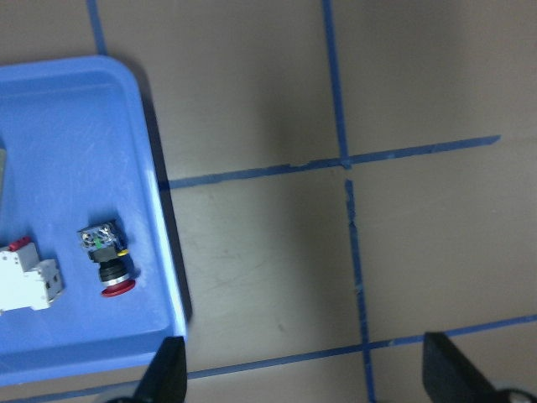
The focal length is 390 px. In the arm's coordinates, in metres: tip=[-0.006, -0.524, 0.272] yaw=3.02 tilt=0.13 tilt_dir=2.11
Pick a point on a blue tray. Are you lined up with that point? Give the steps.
Blue tray: pixel (80, 168)
Where the gripper would land: (261, 203)
Offset right in the image ~ -0.185 m
Offset up in the image ~ 0.042 m
Image right, in the arm's axes = (cos(yaw), sin(yaw)) = (cos(3.02), sin(3.02)) = (-0.993, 0.121)
Image up, in the arm's axes = (-sin(yaw), cos(yaw)) = (-0.121, -0.993)
Move = offset right * image right + offset up * image up = -0.185 * (-0.993, 0.121) + 0.042 * (-0.121, -0.993) = (0.179, -0.064) m
Goal = tip + move = (-0.006, -0.524) + (0.179, -0.064) = (0.173, -0.588) m
Distance to move = sqrt(0.179**2 + (-0.064)**2) = 0.190 m
Lined up (within 0.02 m)? 0.190 >= 0.02, so no
